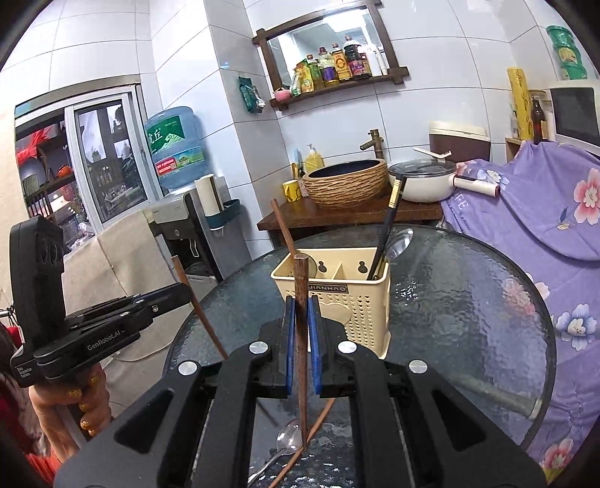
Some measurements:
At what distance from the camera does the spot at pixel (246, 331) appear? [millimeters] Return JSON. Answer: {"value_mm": 429}
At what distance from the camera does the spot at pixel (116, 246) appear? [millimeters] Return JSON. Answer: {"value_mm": 852}
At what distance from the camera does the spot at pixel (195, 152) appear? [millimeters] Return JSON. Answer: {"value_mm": 953}
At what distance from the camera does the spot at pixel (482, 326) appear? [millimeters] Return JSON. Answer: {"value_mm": 268}
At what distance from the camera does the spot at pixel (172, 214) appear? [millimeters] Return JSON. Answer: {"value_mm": 937}
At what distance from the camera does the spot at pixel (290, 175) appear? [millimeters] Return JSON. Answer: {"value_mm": 1340}
